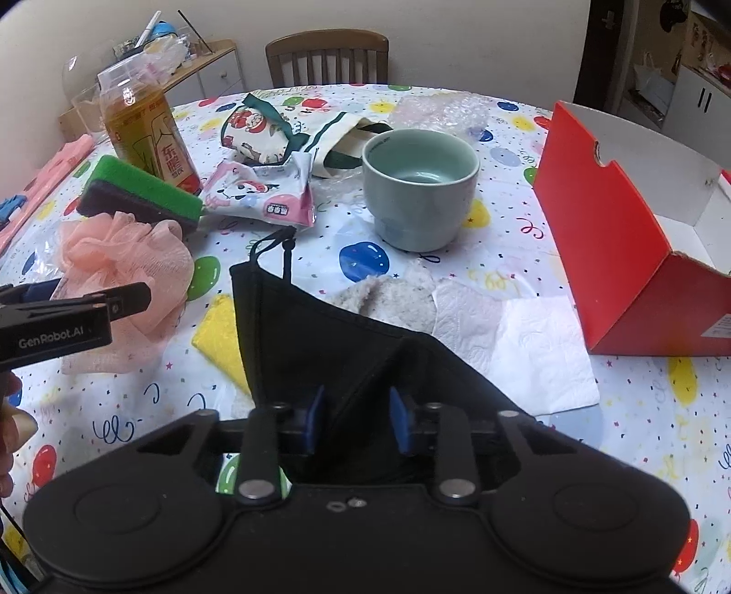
The spot at pixel (155, 169) — depth? Tell me briefly.
Answer:
Its depth is about 26.3 centimeters.
Camera distance of the spot at pixel (72, 225)? Tell me briefly.
Answer:
The spot at pixel (72, 225) sits about 18.1 centimeters away.
Camera distance of the spot at pixel (354, 57)? Tell me briefly.
Answer:
93.6 centimeters, roughly.
